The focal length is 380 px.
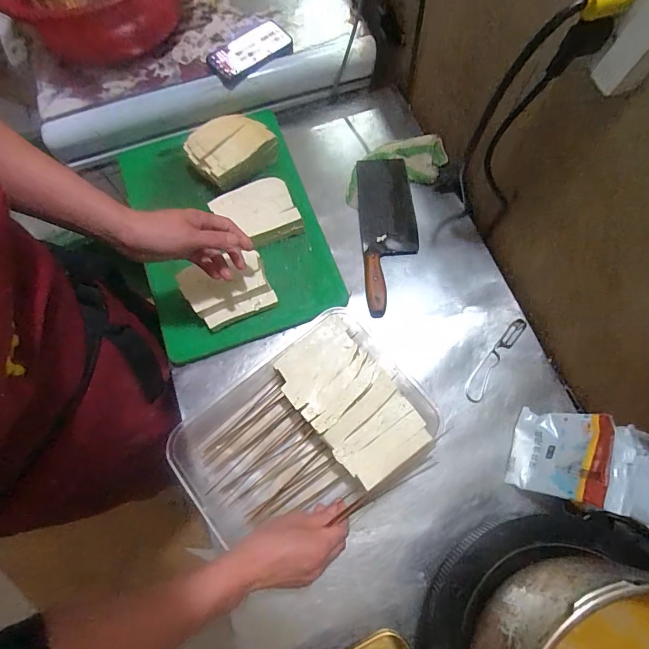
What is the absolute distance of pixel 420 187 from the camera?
0.777 m

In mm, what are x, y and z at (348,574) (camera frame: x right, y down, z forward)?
(36, 369, 568)

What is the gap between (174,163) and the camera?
2.668 feet

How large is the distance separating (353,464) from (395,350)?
0.725ft

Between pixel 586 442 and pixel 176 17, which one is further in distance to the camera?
pixel 176 17

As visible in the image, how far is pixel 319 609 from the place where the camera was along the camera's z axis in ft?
1.829

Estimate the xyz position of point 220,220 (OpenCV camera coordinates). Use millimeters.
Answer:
(-141, -140, 520)

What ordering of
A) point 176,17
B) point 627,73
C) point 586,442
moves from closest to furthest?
point 627,73 < point 586,442 < point 176,17

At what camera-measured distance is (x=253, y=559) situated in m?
0.429

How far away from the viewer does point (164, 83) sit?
29.61 inches

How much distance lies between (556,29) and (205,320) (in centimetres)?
57.2

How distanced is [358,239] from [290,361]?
28.7cm

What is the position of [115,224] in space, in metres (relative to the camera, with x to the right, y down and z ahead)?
(-0.242, -0.116, 0.445)

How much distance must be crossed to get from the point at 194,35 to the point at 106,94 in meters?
0.216

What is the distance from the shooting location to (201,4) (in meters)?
0.818

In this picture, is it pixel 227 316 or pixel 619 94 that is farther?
pixel 227 316

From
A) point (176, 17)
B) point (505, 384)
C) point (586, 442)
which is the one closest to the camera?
point (586, 442)

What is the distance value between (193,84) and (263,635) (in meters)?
0.959

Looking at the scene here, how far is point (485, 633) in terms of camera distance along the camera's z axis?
0.399 m

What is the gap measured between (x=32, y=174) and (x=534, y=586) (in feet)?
2.198

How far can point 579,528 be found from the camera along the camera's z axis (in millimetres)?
534

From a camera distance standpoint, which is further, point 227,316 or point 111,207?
point 227,316

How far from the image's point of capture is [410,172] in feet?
2.547
